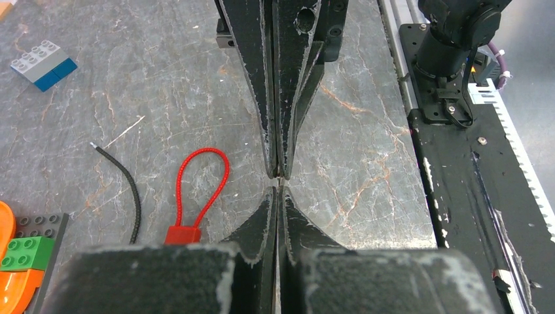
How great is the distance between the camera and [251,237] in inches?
3.28

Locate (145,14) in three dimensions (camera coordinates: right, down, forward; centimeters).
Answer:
(-25.2, -26.5, 52.0)

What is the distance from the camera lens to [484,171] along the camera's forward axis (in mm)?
339

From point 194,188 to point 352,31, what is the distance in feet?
1.184

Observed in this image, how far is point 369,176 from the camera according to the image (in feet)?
1.131

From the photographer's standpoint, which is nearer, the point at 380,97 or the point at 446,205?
the point at 446,205

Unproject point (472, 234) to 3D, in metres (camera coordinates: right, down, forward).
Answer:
(0.209, 0.084, 0.306)

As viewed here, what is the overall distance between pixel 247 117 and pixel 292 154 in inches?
10.01

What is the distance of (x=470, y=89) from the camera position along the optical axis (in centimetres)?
40.3

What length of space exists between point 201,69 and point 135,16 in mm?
203

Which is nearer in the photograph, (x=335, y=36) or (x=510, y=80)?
(x=335, y=36)

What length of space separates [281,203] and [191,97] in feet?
1.133

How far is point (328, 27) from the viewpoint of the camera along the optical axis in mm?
154

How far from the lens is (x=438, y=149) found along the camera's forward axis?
0.358 meters

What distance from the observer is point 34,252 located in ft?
0.934

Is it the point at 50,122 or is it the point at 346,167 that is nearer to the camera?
the point at 346,167

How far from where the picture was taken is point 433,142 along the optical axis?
0.364m
